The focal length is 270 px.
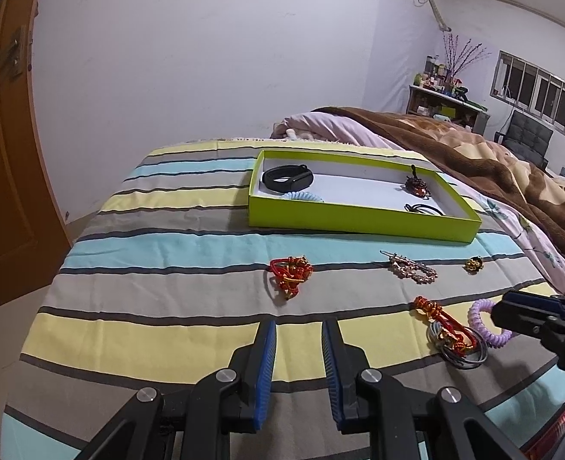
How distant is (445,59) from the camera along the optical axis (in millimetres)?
1904

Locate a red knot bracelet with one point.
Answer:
[290,276]

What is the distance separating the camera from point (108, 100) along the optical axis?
0.894 meters

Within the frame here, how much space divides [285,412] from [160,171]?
37.8 centimetres

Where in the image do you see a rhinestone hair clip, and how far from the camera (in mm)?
[412,268], 232 mm

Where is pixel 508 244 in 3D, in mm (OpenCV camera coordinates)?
(326, 11, 280)

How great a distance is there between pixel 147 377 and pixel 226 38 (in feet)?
4.635

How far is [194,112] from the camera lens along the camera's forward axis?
46.96 inches

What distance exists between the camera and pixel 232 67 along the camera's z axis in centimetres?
116.7

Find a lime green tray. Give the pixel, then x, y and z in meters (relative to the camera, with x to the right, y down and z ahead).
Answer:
(360, 219), at (0.079, -0.011, 0.261)

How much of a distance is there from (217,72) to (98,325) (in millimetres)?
1324

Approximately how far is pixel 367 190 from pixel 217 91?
115.9 centimetres

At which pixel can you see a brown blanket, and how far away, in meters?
(518, 170), 0.622 meters

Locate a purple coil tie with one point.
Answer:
[489, 325]

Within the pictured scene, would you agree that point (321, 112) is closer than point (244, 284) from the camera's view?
No

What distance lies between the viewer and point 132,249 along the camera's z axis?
0.232 meters

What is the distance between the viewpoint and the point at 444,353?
15.2 cm

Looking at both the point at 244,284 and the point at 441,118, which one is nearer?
the point at 244,284

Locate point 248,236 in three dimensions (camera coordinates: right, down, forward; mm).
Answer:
(-33, 6, 259)

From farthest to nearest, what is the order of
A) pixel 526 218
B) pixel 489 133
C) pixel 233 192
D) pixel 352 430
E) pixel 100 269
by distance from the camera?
1. pixel 489 133
2. pixel 526 218
3. pixel 233 192
4. pixel 100 269
5. pixel 352 430

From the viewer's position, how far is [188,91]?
1.112 metres

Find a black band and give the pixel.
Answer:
[287,178]

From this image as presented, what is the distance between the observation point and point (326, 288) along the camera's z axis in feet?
0.686
